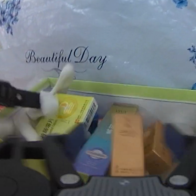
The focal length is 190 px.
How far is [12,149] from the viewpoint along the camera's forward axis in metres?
0.083

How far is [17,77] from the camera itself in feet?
1.232

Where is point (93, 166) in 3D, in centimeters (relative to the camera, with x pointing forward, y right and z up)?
(18.1, -0.6, -7.1)

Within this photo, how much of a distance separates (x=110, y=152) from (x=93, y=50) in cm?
14.8

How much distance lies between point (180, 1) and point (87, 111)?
179 millimetres

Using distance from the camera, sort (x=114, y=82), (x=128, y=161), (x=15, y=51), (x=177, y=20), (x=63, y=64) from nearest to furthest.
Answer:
(x=128, y=161), (x=177, y=20), (x=114, y=82), (x=63, y=64), (x=15, y=51)

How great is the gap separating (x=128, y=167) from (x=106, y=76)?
14.9 cm

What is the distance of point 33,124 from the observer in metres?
0.239

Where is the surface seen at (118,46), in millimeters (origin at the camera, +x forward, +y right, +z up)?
(246, 27, 71)

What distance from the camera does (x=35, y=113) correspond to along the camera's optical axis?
0.227 metres

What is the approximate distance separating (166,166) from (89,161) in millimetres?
81

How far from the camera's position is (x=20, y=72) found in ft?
1.195

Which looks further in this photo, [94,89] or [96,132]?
[94,89]

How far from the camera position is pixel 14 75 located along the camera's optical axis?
37.7 centimetres

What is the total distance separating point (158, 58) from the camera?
230 mm

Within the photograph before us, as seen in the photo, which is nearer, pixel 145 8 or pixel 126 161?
pixel 126 161

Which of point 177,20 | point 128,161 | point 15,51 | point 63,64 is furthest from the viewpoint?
point 15,51

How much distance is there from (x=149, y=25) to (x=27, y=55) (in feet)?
0.761

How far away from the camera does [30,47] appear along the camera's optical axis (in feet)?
1.045

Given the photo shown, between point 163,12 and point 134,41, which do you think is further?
point 134,41

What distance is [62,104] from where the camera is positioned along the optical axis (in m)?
0.254

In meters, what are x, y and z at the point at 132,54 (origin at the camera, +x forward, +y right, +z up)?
(0.243, 0.046, 0.058)

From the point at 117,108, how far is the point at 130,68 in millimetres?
61
